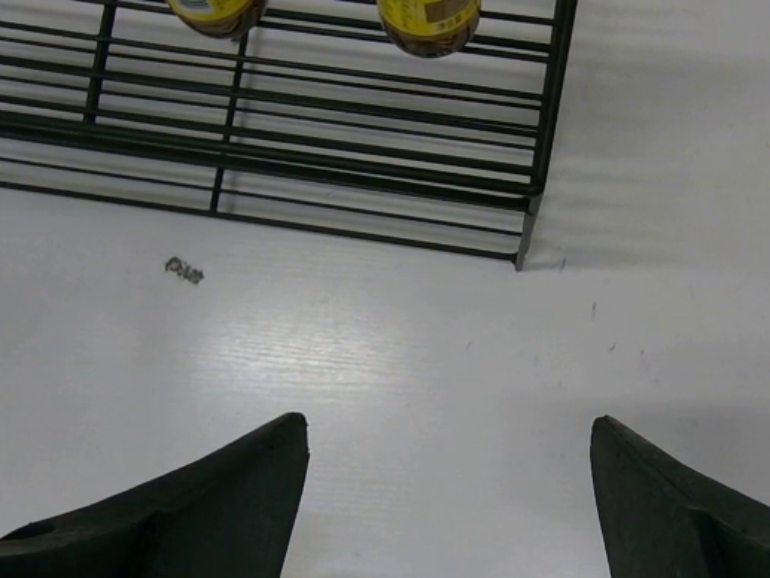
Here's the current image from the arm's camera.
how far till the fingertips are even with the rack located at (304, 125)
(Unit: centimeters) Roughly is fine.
30
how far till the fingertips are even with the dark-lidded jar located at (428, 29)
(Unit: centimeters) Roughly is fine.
17
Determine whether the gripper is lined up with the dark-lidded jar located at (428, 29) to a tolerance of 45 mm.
Yes.
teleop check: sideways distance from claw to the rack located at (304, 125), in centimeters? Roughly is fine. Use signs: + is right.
-11
